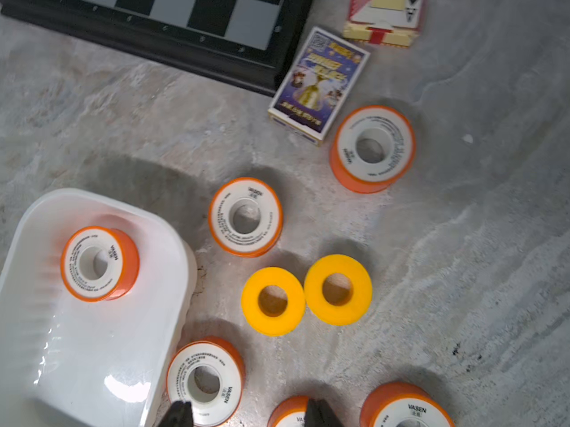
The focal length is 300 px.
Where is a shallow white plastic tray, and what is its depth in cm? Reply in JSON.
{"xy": [70, 364], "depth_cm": 31.2}
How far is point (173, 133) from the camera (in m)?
0.319
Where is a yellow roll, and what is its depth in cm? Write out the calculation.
Position in the image: (339, 315)
Opposite edges: (304, 290), (372, 290)
Apparent span = 372 − 304 = 68 px
Real span ≈ 5.8 cm
Depth = focal length × real span ÷ apparent span = 300 × 5.8 ÷ 68 = 25.6 cm
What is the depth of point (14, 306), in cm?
27.8
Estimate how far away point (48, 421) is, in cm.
31.1
